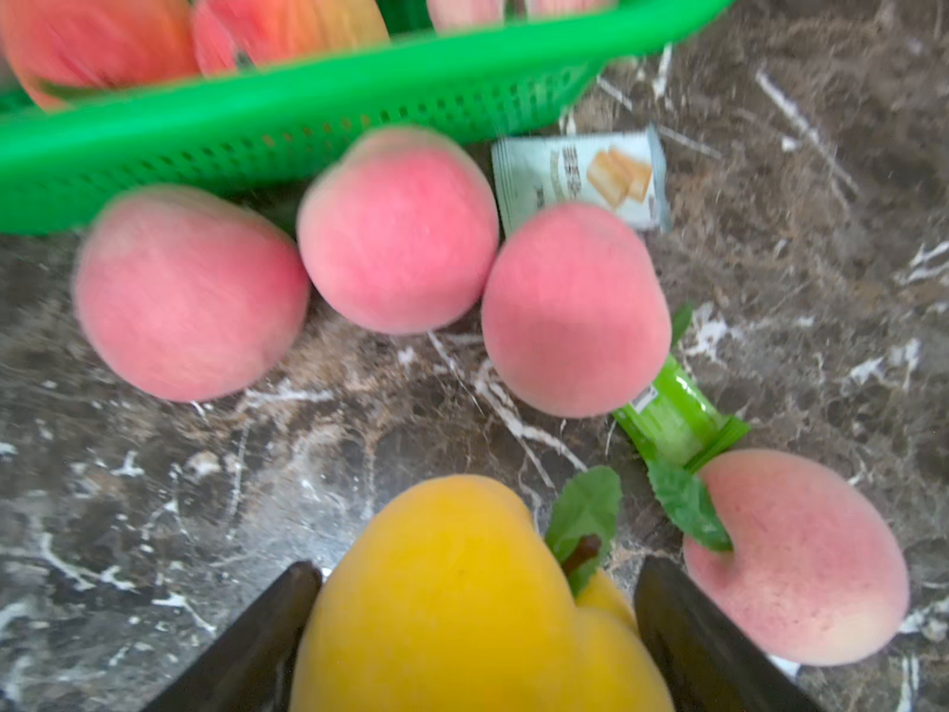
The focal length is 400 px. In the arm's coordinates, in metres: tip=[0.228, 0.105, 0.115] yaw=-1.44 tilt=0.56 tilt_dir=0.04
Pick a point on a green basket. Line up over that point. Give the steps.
Green basket: pixel (15, 169)
Going straight down, the gripper lands at: (484, 580)
Offset right in the image ≈ -0.126 m
Offset up in the image ≈ 0.097 m
Image right, in the arm's axes = (cos(yaw), sin(yaw)) = (cos(-1.44), sin(-1.44)) = (0.130, -0.991)
Image up, in the arm's axes = (-sin(yaw), cos(yaw)) = (0.991, 0.130)
Move = offset right * image right + offset up * image up = -0.126 * (0.130, -0.991) + 0.097 * (0.991, 0.130) = (0.080, 0.137) m
New position = tip + move = (0.228, 0.105) + (0.080, 0.137) = (0.308, 0.242) m
Length of the move = sqrt(0.080^2 + 0.137^2) = 0.159 m
Lined up before the move (within 0.02 m)? 0.159 >= 0.02, so no
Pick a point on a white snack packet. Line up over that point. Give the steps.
White snack packet: pixel (600, 169)
Going straight down, the gripper lands at: (484, 580)
Offset right in the image ≈ 0.063 m
Offset up in the image ≈ 0.147 m
Image right, in the arm's axes = (cos(yaw), sin(yaw)) = (cos(-1.44), sin(-1.44)) = (0.130, -0.991)
Image up, in the arm's axes = (-sin(yaw), cos(yaw)) = (0.991, 0.130)
Move = offset right * image right + offset up * image up = 0.063 * (0.130, -0.991) + 0.147 * (0.991, 0.130) = (0.154, -0.043) m
New position = tip + move = (0.228, 0.105) + (0.154, -0.043) = (0.382, 0.062) m
Length of the move = sqrt(0.154^2 + (-0.043)^2) = 0.160 m
Lined up before the move (within 0.02 m)? 0.160 >= 0.02, so no
